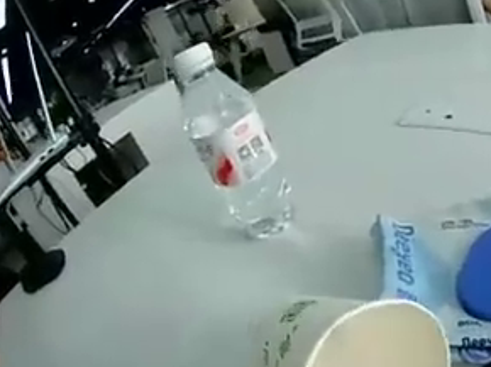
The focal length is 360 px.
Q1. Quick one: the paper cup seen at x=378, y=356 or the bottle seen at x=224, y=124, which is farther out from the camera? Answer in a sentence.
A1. Depth comparison of the bottle seen at x=224, y=124 and the paper cup seen at x=378, y=356: the farther is the bottle.

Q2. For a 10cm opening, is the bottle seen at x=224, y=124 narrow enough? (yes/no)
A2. yes

